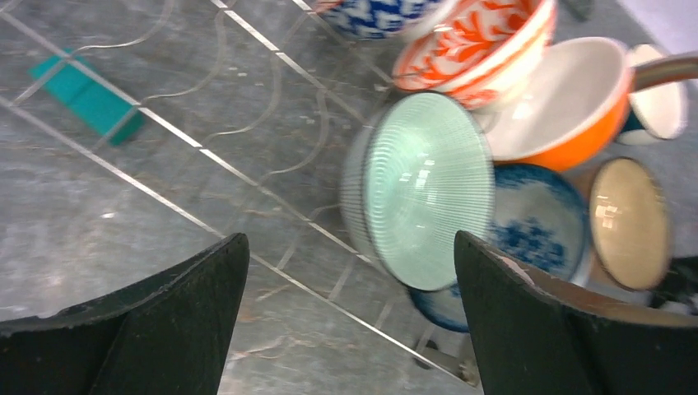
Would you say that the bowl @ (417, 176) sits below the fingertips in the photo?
no
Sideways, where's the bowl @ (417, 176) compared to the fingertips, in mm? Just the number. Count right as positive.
42
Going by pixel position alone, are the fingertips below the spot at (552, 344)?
no
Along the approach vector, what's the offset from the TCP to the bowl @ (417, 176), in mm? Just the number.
73
